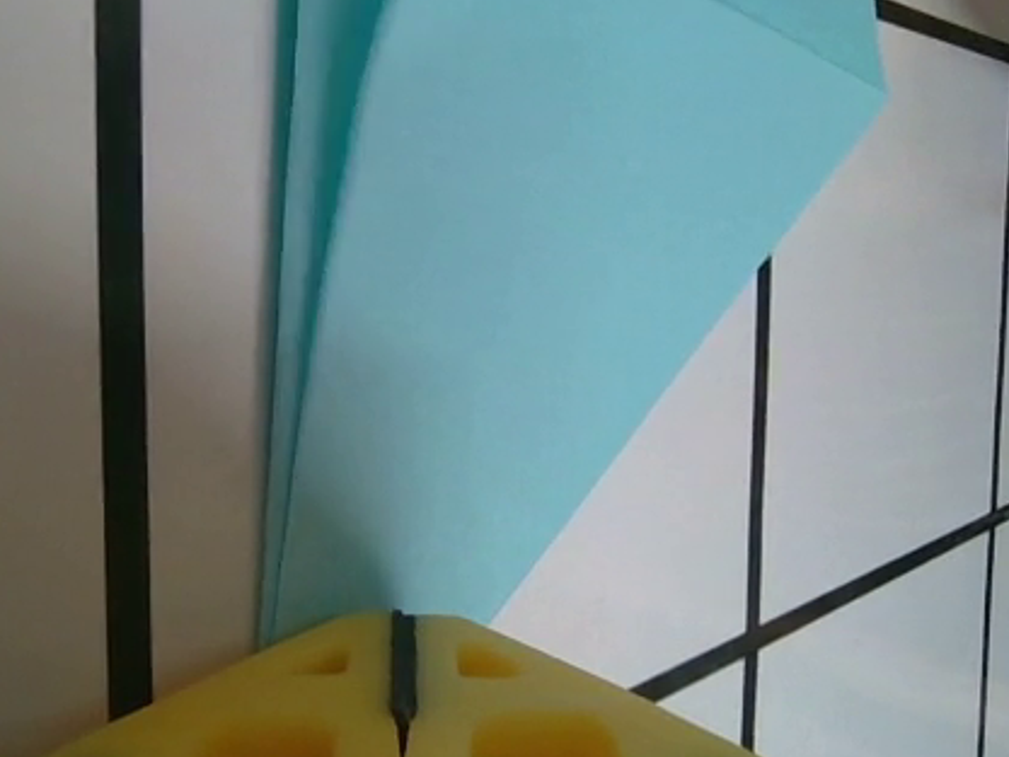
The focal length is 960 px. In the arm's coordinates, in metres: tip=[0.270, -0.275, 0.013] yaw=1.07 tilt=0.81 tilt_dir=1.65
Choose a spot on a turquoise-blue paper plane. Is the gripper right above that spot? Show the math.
Turquoise-blue paper plane: at (584, 68)
Spot straight below the gripper: (371, 648)
Gap right in the image ≈ 0.029 m
Gap up in the image ≈ 0.061 m
Image right, in the arm's axes = (cos(yaw), sin(yaw)) = (cos(1.07), sin(1.07)) = (0.480, 0.877)
Image up, in the arm's axes = (-sin(yaw), cos(yaw)) = (-0.877, 0.480)
Move = gap right × image right + gap up × image up = 0.029 × (0.480, 0.877) + 0.061 × (-0.877, 0.480) = (-0.040, 0.055) m
New position = tip + move = (0.270, -0.275) + (-0.040, 0.055) = (0.230, -0.220) m
Length of the move = √((-0.040)² + 0.055²) = 0.068 m
Lined up (within 0.02 m)? 0.068 ≥ 0.02, so no
